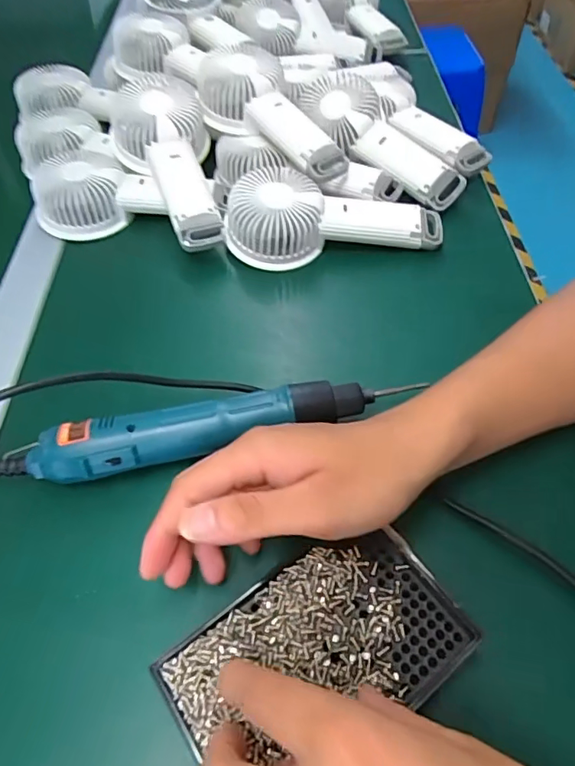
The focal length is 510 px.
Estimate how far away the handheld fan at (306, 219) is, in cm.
43.3
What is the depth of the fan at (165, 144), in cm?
44.7
